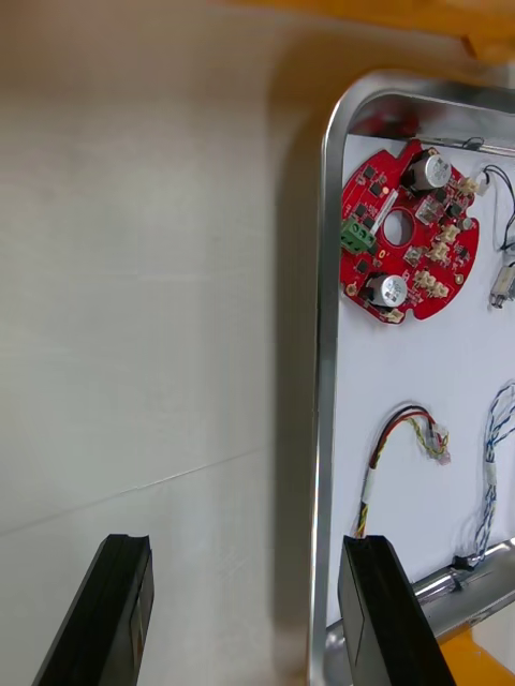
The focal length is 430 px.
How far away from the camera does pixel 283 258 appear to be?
0.202 m

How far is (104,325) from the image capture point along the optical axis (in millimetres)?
171

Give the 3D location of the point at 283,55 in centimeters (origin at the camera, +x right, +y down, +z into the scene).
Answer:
(1.5, -12.3, 18.0)

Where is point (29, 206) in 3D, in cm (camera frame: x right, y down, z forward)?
(-7.8, -4.9, 14.9)

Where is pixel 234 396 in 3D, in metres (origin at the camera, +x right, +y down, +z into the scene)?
(-0.007, 0.026, 0.207)

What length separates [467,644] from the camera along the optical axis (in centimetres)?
33.3

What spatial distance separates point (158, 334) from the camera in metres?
0.182

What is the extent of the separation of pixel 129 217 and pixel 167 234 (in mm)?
17

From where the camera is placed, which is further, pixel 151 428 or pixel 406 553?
pixel 406 553

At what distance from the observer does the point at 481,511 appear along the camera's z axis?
32.9cm

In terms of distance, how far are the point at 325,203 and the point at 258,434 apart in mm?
117

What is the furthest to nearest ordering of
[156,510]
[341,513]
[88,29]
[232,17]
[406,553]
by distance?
[406,553], [341,513], [156,510], [232,17], [88,29]

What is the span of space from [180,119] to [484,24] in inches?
6.50

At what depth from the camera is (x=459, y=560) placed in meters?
0.328

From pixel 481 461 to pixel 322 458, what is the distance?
7.15 inches

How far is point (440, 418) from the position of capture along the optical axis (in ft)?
0.924

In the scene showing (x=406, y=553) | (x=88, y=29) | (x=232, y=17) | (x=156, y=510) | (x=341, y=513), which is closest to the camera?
(x=88, y=29)

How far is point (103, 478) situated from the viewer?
0.607 feet

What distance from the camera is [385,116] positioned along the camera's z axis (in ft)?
0.635

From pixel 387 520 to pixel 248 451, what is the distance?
0.128 meters

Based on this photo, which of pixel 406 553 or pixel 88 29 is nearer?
pixel 88 29

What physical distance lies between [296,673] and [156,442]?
0.679ft
